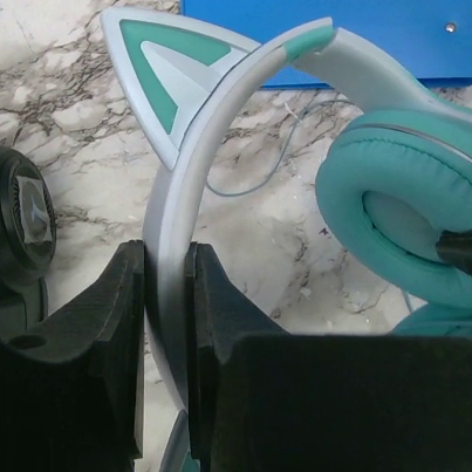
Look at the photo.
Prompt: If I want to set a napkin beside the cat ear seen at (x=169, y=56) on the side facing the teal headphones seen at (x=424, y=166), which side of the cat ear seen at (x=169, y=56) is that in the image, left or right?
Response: right

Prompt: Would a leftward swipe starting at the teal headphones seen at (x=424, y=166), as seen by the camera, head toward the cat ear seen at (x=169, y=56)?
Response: yes

